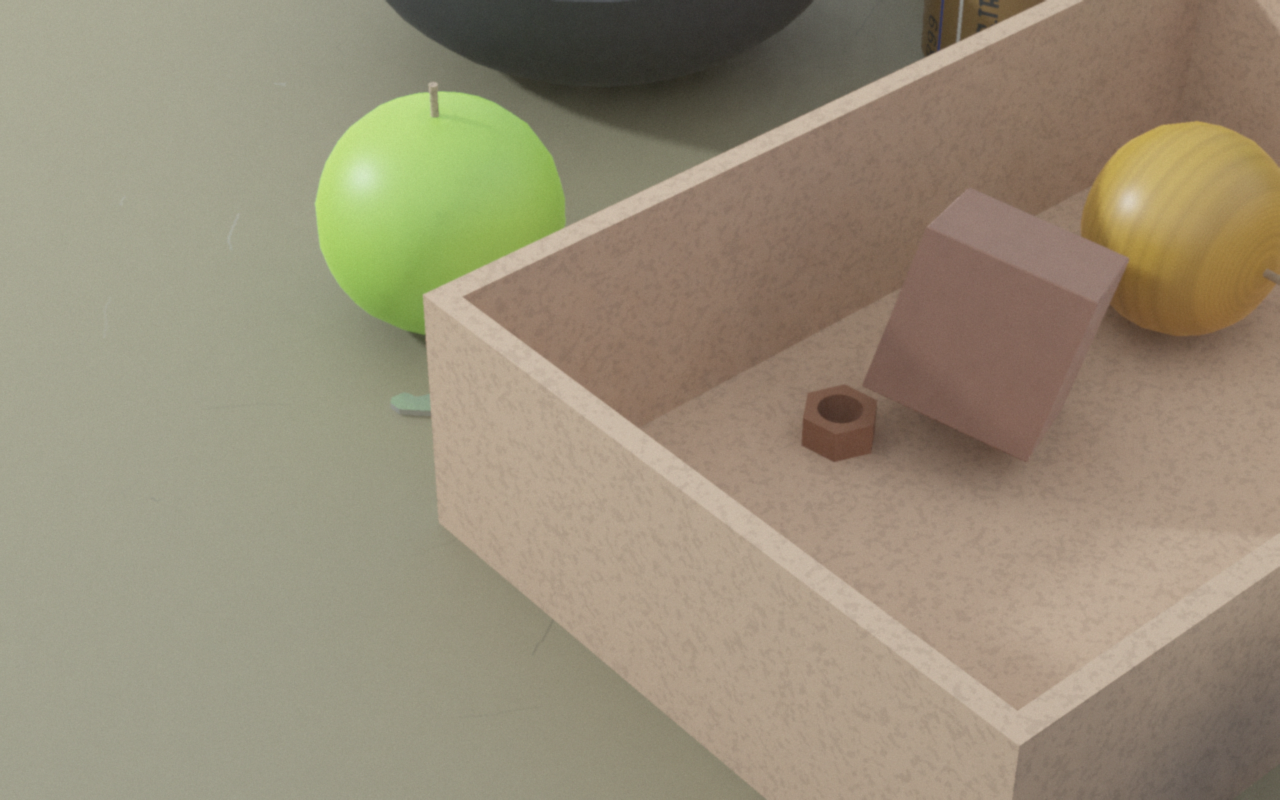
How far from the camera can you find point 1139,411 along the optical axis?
68.7 cm

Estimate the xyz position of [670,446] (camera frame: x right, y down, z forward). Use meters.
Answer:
(0.008, 0.013, 0.675)

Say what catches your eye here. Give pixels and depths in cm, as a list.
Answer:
- nut (839,423): 66.7 cm

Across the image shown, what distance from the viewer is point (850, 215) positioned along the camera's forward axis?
27.50 inches

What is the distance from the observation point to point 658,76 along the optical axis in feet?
2.618

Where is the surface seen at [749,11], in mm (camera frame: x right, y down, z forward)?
(35, -123, 775)

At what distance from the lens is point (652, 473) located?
0.557 meters

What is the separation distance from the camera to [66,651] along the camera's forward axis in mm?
617

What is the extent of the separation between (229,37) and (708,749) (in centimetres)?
37.4

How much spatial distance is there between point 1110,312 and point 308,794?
0.286m

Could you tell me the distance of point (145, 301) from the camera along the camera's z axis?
0.734 metres

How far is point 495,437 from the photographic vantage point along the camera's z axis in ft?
1.999

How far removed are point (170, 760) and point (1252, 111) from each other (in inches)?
15.53

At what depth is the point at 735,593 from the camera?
0.550 m

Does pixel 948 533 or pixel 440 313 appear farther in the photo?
pixel 948 533

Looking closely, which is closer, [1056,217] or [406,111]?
[406,111]

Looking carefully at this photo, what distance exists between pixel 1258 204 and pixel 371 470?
25.5 centimetres

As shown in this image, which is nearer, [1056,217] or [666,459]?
[666,459]
